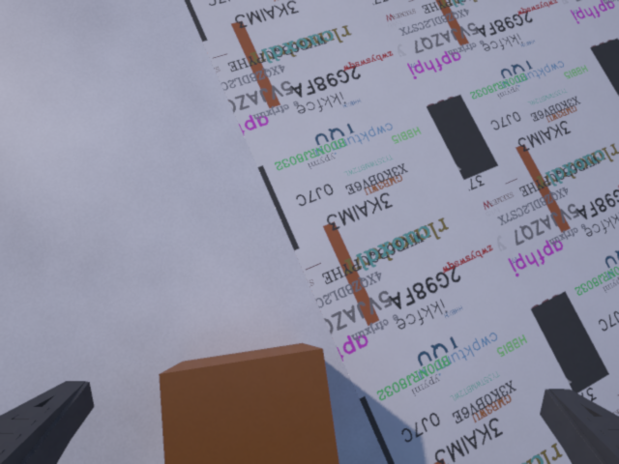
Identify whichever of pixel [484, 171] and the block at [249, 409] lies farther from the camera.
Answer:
Pixel [484, 171].
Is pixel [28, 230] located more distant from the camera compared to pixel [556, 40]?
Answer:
No.
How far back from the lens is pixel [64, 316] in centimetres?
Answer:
13.2cm.
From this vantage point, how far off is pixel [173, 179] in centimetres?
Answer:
14.6cm.
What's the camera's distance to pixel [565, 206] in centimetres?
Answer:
16.8cm.
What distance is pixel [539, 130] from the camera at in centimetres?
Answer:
17.4cm.
